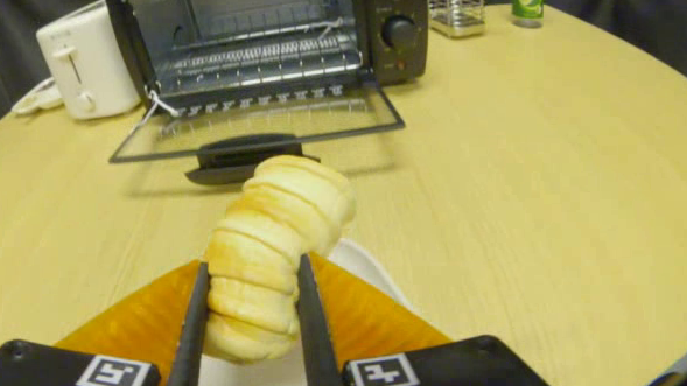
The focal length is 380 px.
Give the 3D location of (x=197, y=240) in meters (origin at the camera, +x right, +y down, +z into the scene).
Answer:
(-0.106, 0.044, 0.270)

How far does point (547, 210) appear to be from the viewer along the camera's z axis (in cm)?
25.9

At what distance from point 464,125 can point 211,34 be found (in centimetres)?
41.9

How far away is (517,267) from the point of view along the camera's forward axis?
0.751 ft

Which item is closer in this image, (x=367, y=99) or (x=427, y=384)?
(x=427, y=384)

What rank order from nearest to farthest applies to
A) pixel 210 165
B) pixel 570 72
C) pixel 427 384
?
1. pixel 427 384
2. pixel 210 165
3. pixel 570 72

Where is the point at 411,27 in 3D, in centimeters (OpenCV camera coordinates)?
(7.5, -18.1, 34.1)

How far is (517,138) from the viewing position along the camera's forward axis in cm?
32.6

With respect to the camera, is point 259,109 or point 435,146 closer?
point 435,146

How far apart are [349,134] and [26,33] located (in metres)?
0.898

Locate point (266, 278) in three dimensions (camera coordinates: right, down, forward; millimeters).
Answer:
(-26, 35, 132)

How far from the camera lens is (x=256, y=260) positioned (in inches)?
5.28

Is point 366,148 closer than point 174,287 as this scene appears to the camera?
No

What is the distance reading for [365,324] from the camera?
104 millimetres

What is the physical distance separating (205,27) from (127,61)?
0.728 feet

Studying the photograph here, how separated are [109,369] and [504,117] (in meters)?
0.378

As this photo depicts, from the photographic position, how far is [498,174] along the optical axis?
295mm

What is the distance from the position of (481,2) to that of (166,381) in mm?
621

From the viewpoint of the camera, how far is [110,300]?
0.226 meters

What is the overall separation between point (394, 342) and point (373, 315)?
1.5 cm

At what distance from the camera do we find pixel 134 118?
0.418 meters

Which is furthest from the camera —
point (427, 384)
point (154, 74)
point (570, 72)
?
point (570, 72)

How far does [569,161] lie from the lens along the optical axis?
293 mm
